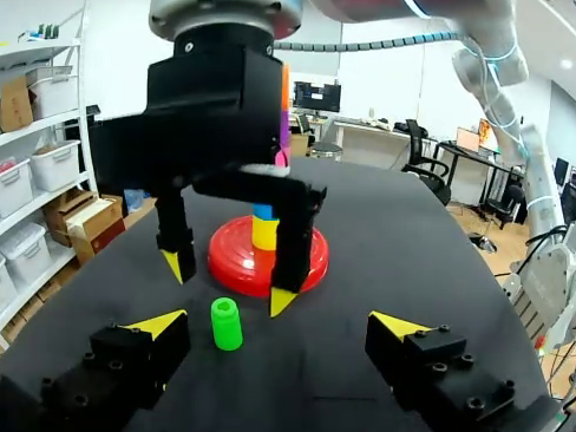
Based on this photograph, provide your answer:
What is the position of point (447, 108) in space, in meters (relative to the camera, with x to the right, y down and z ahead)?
(2.002, -1.381, 2.443)

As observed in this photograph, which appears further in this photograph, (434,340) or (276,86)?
(276,86)

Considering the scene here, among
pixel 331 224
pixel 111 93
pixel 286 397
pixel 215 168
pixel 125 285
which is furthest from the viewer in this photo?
pixel 111 93

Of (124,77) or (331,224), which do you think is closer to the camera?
(331,224)

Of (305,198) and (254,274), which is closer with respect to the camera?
(305,198)

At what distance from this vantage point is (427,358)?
2.34 inches

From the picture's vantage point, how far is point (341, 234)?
1.448 feet

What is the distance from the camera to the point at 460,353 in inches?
2.29

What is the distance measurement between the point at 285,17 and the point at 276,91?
0.047 meters

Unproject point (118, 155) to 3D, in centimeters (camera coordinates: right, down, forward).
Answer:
(-6.2, -2.3, 7.4)

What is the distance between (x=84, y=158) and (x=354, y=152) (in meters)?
2.674

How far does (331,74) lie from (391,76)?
0.749m

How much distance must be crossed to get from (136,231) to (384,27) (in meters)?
3.411

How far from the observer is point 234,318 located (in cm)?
20.1

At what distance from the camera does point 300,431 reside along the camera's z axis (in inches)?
5.65

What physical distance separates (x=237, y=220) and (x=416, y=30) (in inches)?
137.01

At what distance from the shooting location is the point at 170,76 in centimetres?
10.4

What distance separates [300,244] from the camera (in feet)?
0.516

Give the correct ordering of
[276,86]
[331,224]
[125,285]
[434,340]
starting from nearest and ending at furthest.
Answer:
[434,340], [276,86], [125,285], [331,224]

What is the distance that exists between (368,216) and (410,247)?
128mm

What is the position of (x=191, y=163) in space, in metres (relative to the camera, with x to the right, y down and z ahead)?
(-0.036, -0.020, 0.088)

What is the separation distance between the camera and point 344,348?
0.739 ft

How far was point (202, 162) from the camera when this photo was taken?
9.2 cm
